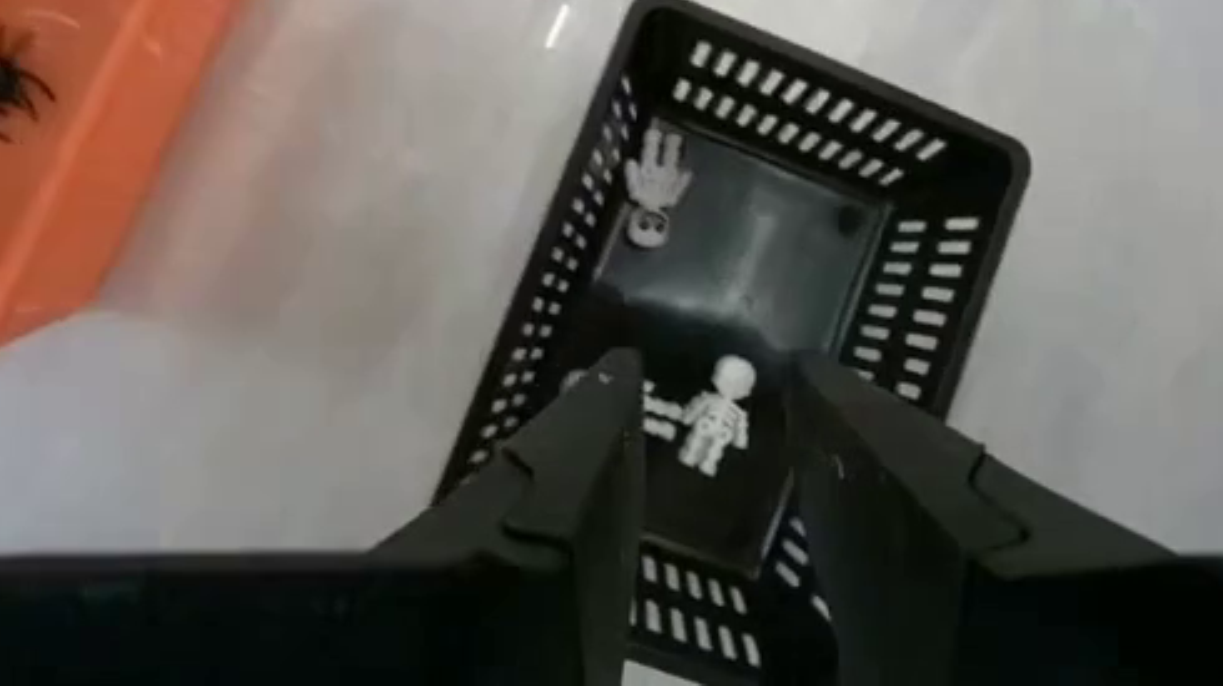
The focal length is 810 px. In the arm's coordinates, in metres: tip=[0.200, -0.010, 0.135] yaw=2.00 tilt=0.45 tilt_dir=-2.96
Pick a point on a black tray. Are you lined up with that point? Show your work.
Black tray: at (914, 163)
Spot straight below the gripper: (627, 348)
Offset right in the image ≈ 0.079 m
Offset up in the image ≈ 0.053 m
Image right, in the arm's axes = (cos(yaw), sin(yaw)) = (cos(2.00), sin(2.00)) = (-0.416, 0.909)
Image up, in the arm's axes = (-sin(yaw), cos(yaw)) = (-0.909, -0.416)
Move = offset right × image right + offset up × image up = 0.079 × (-0.416, 0.909) + 0.053 × (-0.909, -0.416) = (-0.081, 0.050) m
New position = tip + move = (0.200, -0.010) + (-0.081, 0.050) = (0.119, 0.040) m
Length of the move = √((-0.081)² + 0.050²) = 0.095 m
Lined up (within 0.02 m)? 0.095 ≥ 0.02, so no
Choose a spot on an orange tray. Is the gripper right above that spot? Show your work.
Orange tray: at (143, 13)
Spot straight below the gripper: (627, 348)
Offset right in the image ≈ -0.119 m
Offset up in the image ≈ 0.080 m
Image right, in the arm's axes = (cos(yaw), sin(yaw)) = (cos(2.00), sin(2.00)) = (-0.416, 0.909)
Image up, in the arm's axes = (-sin(yaw), cos(yaw)) = (-0.909, -0.416)
Move = offset right × image right + offset up × image up = -0.119 × (-0.416, 0.909) + 0.080 × (-0.909, -0.416) = (-0.023, -0.141) m
New position = tip + move = (0.200, -0.010) + (-0.023, -0.141) = (0.177, -0.151) m
Length of the move = √((-0.023)² + (-0.141)²) = 0.143 m
Lined up (within 0.02 m)? 0.143 ≥ 0.02, so no
